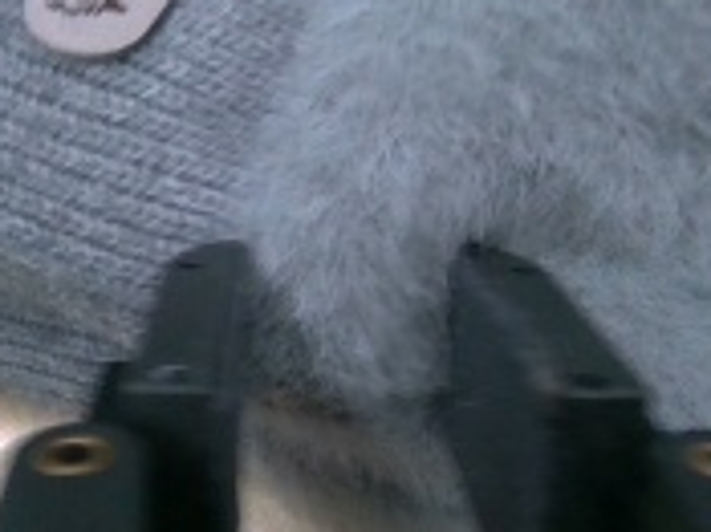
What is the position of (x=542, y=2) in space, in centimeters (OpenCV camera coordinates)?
(2.4, -3.4, 11.6)

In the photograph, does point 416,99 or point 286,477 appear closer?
point 416,99

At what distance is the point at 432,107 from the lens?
0.363ft

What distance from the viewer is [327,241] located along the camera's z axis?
0.108 meters

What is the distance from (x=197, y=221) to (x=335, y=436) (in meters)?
0.032

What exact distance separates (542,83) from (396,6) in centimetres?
2.2

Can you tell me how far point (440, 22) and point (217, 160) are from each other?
0.111 ft

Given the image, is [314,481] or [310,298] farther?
[314,481]

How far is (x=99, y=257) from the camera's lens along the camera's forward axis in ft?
0.370

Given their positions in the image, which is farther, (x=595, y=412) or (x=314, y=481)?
(x=314, y=481)

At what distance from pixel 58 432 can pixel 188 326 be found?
1.6 cm

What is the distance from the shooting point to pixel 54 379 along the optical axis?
0.136 m

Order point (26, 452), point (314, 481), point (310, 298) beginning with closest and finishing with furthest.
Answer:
point (26, 452), point (310, 298), point (314, 481)

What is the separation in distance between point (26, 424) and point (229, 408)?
9.2 cm

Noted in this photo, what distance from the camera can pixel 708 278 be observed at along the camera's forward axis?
11.1cm

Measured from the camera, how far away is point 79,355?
0.133 m

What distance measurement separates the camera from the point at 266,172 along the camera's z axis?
4.42 inches

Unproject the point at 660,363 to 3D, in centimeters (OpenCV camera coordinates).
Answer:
(3.0, 1.0, 9.3)

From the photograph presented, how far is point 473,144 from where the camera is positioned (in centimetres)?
11.0

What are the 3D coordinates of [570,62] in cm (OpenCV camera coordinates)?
(2.7, -2.6, 11.4)

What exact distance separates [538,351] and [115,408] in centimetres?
3.5

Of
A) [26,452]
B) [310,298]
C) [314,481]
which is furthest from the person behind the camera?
[314,481]

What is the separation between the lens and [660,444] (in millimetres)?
70
